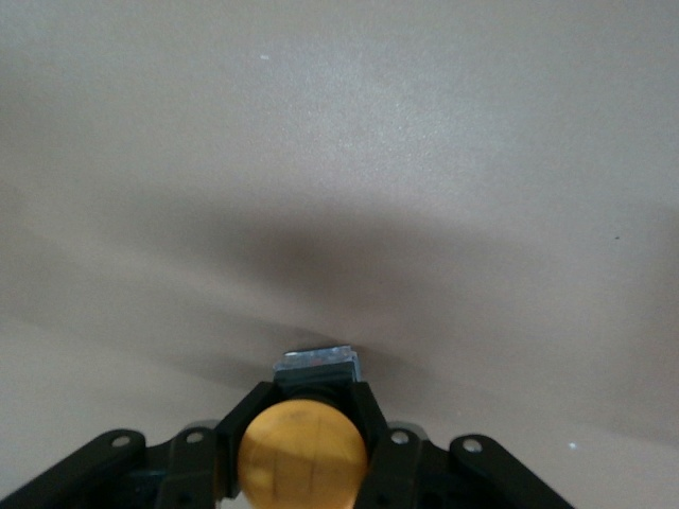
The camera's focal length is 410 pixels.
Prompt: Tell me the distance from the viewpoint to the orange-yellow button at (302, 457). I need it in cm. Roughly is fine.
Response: 12 cm

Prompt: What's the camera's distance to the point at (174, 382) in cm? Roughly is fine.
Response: 21 cm

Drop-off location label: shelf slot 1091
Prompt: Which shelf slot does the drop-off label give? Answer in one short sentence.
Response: The label gives shelf slot 1091.

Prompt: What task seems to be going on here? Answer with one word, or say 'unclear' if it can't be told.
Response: Unclear

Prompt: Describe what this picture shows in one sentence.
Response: A black gripper with a round orange-yellow piece between its arms is seen over a plain greyish surface with soft shadows.

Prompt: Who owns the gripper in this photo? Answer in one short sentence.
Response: I can't tell from the photo who owns it.

